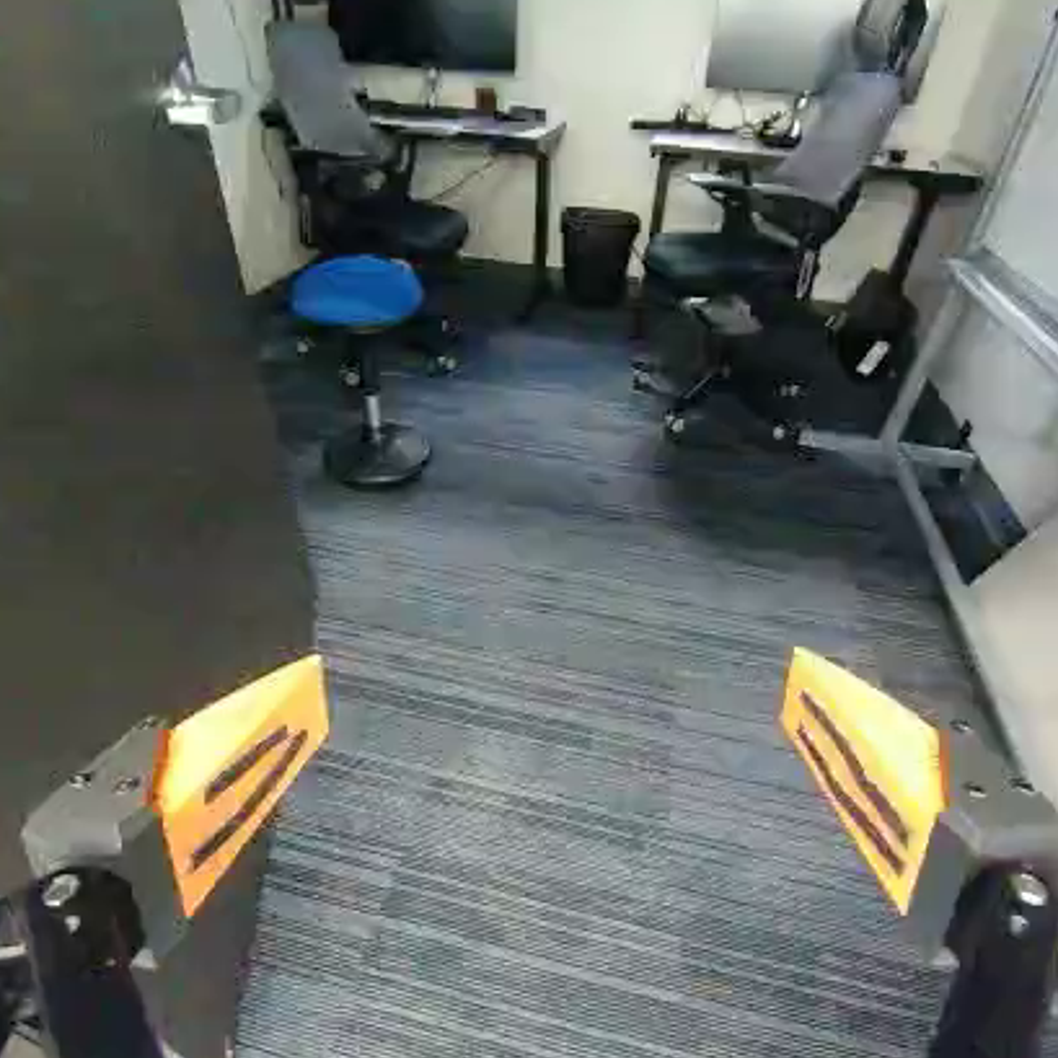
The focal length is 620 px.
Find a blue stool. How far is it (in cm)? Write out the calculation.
Location: (360, 296)
Edges: (354, 257), (366, 486)
Size in pixels = √((366 − 354)² + (486 − 257)²) = 229 px
Real size ≈ 60.1 cm
Distance from the camera = focal length × real size ÷ size in pixels = 620 × 60.1 ÷ 229 = 162.7 cm
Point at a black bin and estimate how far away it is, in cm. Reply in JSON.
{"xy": [596, 236], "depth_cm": 286.7}
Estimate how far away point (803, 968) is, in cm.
92.1
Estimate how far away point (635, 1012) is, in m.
0.872
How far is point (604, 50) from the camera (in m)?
2.620
